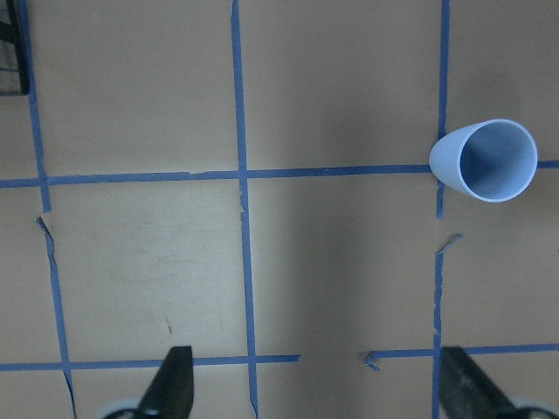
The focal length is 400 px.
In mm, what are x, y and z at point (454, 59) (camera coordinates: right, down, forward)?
(201, -175, 473)

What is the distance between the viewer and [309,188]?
49.2 centimetres

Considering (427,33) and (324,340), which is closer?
(427,33)

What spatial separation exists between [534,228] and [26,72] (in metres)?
0.64

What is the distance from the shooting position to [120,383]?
0.52 m

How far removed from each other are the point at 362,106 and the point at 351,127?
2.7 centimetres

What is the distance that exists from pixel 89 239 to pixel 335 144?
1.056 ft

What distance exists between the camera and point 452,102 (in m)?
0.48

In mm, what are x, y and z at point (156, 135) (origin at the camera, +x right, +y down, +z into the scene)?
(-150, -87, 479)

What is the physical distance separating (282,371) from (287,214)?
0.681ft

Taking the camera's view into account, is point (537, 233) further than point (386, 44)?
Yes

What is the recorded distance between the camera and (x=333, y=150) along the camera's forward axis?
1.593 ft

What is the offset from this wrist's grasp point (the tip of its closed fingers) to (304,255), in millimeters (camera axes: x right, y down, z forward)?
(14, 0, 343)

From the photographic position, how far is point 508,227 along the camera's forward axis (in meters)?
0.51

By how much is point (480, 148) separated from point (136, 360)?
49.8 centimetres

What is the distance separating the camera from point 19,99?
0.47m

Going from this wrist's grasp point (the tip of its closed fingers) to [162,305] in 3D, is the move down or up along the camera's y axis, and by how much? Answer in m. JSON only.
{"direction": "down", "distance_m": 0.063}

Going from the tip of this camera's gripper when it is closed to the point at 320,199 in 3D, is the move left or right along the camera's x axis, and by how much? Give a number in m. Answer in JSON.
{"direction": "right", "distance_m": 0.033}

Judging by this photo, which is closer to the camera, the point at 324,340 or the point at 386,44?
the point at 386,44

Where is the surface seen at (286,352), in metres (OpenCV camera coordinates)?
(0.004, 0.186, 0.522)

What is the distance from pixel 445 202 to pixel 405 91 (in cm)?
14.4

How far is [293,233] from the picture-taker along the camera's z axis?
0.50 meters

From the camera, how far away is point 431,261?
50.9cm

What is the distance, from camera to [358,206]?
0.50 m

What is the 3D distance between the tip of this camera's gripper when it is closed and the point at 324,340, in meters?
0.38
